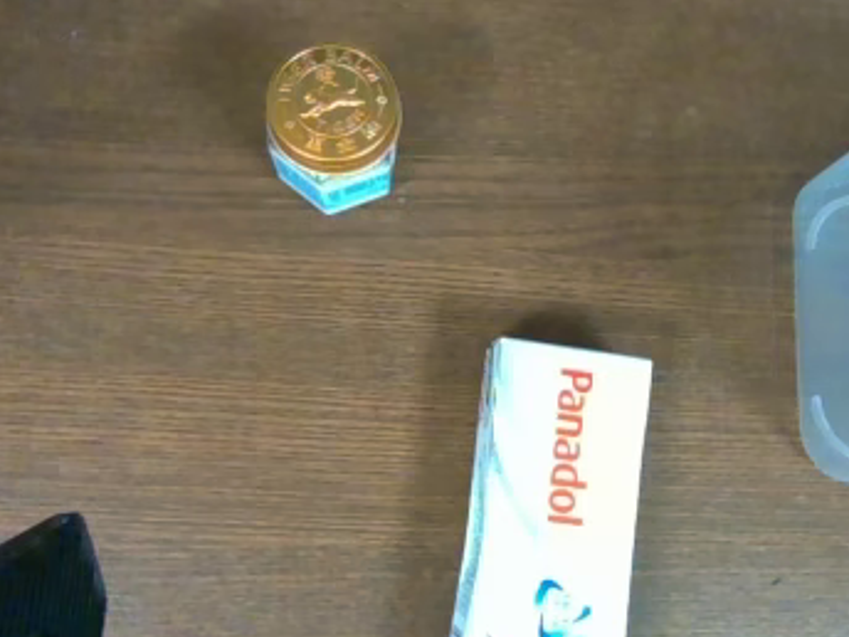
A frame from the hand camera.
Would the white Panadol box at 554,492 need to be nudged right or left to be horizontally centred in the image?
left
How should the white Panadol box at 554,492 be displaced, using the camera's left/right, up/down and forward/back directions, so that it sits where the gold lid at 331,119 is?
6.6 cm left, 11.2 cm up, 0.4 cm back
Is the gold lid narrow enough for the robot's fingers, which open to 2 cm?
no
